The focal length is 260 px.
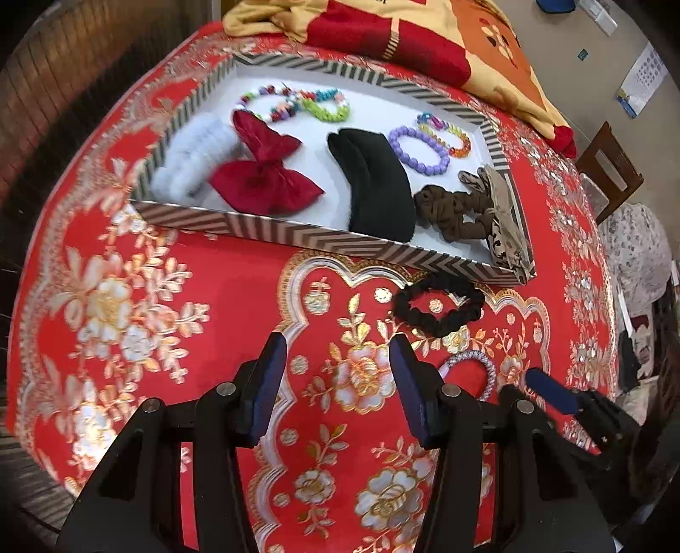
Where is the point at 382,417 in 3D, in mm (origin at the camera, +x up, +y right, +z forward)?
(-96, 32, 162)

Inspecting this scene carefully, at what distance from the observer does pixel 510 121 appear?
34.7 cm

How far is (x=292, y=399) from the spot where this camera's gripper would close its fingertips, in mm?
57

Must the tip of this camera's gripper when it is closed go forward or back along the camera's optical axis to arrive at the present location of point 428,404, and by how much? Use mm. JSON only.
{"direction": "back", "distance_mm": 58}

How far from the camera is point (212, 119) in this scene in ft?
0.534

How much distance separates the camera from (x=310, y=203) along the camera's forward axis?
0.647 ft

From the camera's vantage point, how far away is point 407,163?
0.764ft

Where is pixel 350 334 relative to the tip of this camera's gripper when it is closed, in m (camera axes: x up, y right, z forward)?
(-0.003, 0.010, 0.045)

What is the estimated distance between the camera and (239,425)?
0.066m

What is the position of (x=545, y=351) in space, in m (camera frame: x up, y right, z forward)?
(-0.078, 0.225, 0.208)

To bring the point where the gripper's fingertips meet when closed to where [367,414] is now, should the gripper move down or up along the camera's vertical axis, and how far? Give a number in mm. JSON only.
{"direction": "down", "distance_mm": 58}

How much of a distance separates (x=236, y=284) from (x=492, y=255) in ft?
0.685

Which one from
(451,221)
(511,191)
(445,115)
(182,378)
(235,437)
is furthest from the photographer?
(445,115)

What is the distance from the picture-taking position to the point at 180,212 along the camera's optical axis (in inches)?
5.66

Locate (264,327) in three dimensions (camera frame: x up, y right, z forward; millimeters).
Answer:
(-32, -47, 166)

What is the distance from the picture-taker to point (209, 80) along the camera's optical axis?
187 mm

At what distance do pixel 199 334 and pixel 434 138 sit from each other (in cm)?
29.4

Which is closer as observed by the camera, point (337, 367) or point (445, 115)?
point (337, 367)

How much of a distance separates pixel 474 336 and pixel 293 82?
0.332 meters

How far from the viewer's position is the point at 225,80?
0.703 feet

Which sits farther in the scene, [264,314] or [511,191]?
[511,191]

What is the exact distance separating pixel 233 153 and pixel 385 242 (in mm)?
136

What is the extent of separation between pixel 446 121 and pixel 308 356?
0.321m

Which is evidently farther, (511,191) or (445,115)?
(445,115)

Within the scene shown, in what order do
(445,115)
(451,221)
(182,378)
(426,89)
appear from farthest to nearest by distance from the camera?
(445,115) > (426,89) > (451,221) > (182,378)

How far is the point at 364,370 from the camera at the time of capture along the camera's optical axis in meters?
0.170

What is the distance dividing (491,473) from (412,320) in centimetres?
17.4
